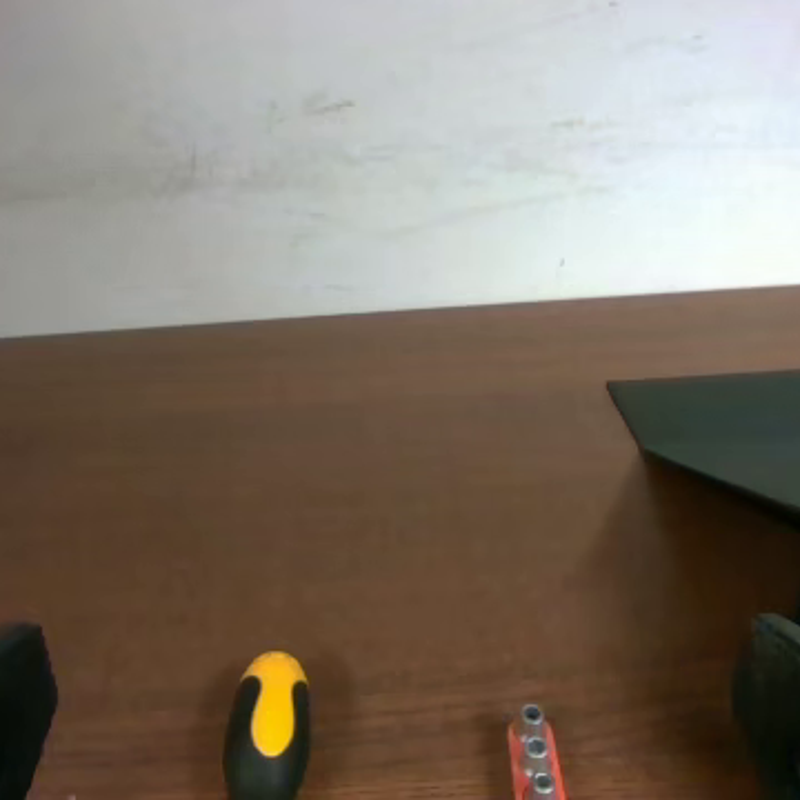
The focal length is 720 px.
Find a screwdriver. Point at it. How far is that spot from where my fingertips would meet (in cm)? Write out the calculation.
Where the fingertips would meet: at (389, 658), depth ≈ 9.5 cm
Screwdriver: at (270, 723), depth ≈ 24.6 cm
Ahead = object depth - fingertip depth = 24.6 - 9.5 = 15.1 cm
Right of the fingertips ≈ -4.3 cm
Down from the fingertips ≈ 7.6 cm
Total distance = sqrt(ahead^2 + right^2 + down^2) = sqrt(15.1^2 + (-4.3)^2 + 7.6^2) = 17.4 cm
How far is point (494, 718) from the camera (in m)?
0.28
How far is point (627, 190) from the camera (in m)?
0.58
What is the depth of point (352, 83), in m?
0.53
